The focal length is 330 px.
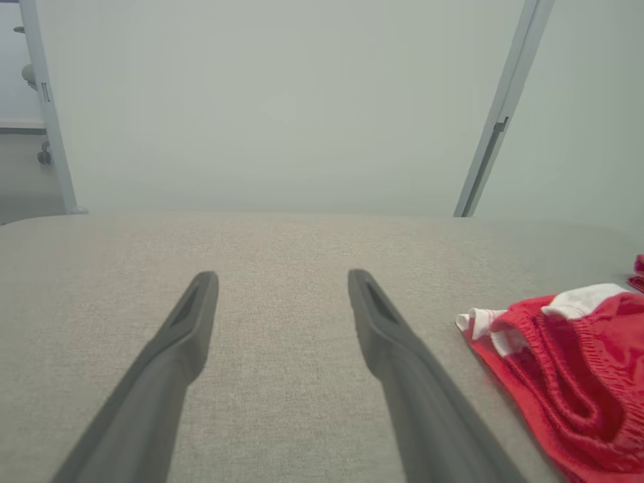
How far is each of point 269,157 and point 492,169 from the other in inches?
23.61

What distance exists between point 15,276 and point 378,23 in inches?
29.80

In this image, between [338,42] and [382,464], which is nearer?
[382,464]

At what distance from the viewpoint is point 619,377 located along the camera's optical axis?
219mm

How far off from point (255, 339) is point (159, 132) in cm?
60.9

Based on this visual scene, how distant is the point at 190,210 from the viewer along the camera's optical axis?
0.774m

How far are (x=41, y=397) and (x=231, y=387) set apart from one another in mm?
123

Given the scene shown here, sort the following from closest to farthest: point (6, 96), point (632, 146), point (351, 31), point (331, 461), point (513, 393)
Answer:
point (331, 461)
point (513, 393)
point (351, 31)
point (632, 146)
point (6, 96)

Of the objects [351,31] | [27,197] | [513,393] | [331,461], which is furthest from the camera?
[27,197]

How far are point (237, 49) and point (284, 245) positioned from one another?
0.478 metres

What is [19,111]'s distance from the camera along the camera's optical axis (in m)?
2.171

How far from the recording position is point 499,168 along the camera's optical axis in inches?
36.63

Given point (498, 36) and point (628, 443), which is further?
point (498, 36)

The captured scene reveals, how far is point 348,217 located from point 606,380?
350mm

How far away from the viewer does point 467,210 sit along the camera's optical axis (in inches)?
38.07

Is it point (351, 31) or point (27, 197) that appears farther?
point (27, 197)

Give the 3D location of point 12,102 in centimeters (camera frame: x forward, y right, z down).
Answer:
(213.4, -225.0, -102.4)

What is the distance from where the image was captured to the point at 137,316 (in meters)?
0.258

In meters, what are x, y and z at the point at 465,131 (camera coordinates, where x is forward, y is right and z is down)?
(0.855, 0.357, -0.273)

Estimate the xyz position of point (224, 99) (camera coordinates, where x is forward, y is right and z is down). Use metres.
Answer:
(0.686, -0.206, -0.302)

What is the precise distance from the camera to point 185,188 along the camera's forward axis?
75.0cm

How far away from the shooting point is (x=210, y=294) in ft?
0.290

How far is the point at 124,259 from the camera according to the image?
0.331 m
